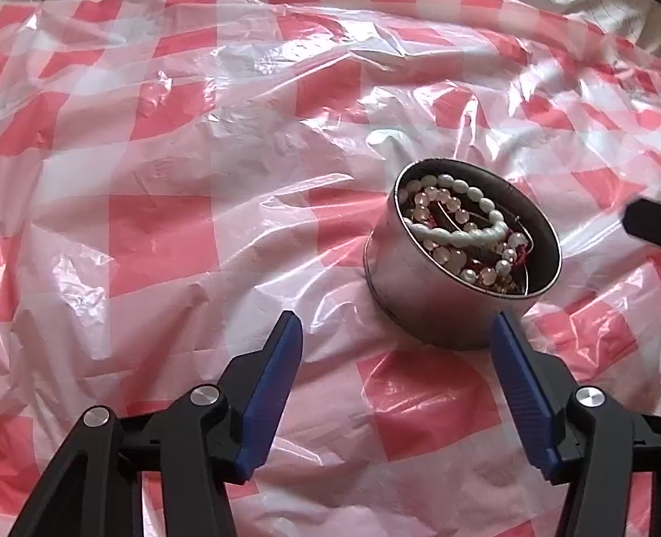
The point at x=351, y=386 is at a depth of 16.6 centimetres.
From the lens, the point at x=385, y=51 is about 28.3 centimetres away.
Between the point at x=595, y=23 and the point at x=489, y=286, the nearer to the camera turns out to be the point at x=489, y=286.
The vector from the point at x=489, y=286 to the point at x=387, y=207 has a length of 6.2 centimetres.
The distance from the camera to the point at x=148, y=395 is 15.4 centimetres.
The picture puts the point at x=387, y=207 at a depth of 18.6 centimetres.
